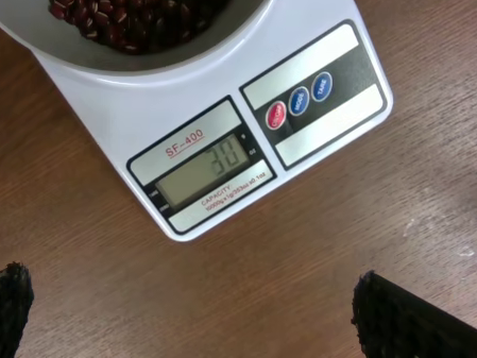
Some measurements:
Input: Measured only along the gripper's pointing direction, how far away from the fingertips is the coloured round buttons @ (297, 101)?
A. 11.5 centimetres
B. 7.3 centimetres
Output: A.
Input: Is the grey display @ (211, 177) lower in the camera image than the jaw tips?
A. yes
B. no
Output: B.
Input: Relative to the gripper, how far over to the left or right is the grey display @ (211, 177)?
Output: right 0.8 centimetres
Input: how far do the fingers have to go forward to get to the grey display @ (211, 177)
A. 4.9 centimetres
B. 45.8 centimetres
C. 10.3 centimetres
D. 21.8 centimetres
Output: C.
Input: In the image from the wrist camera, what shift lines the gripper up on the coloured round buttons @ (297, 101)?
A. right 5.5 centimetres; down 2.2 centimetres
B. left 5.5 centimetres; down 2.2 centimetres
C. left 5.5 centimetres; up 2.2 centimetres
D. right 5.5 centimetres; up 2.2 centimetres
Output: D.
